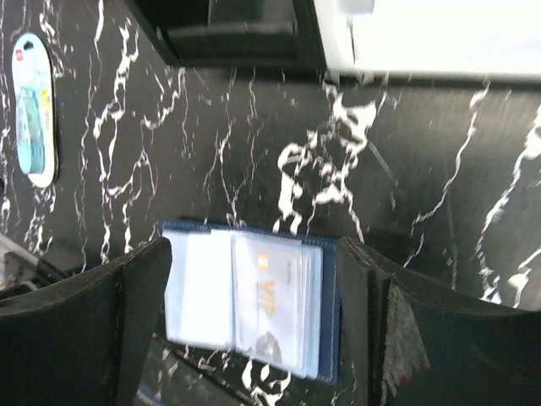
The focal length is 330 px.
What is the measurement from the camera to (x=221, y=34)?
18.9 cm

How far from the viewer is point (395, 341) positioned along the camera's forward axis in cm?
7.7

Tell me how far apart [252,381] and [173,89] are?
0.249m

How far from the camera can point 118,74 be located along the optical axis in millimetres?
303

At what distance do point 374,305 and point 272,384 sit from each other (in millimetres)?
209

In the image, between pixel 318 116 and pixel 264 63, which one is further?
pixel 318 116

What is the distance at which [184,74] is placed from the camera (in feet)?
0.867

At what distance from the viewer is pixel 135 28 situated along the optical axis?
28.4 cm

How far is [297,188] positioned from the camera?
0.752 ft

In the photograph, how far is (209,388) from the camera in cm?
30.5

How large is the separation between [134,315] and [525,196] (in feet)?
0.611

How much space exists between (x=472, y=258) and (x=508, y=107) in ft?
0.263

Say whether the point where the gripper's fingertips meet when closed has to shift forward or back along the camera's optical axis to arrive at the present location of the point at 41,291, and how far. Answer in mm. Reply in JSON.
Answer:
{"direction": "back", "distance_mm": 62}

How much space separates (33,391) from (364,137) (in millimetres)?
190

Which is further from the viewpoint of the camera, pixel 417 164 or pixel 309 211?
pixel 309 211

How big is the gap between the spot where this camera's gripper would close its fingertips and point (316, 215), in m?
0.085

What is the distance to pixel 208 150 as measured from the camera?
0.864 ft

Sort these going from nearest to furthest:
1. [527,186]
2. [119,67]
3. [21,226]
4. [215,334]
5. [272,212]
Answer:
[527,186] < [272,212] < [215,334] < [119,67] < [21,226]

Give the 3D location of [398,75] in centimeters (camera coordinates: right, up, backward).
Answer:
(7.2, 7.4, -18.8)

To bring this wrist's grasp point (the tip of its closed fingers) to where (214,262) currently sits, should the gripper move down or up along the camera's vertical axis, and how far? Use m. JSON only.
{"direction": "down", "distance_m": 0.027}

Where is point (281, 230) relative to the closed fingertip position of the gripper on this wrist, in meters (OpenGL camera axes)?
(0.015, -0.001, -0.090)

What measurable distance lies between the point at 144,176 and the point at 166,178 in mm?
28

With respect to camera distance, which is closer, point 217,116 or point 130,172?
point 217,116

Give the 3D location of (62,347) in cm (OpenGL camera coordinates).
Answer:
(-3.9, -2.7, -6.2)

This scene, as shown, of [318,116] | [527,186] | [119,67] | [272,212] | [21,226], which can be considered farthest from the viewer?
[21,226]

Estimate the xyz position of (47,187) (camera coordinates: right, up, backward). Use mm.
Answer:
(-266, 22, -392)

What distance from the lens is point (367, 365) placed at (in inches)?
3.81
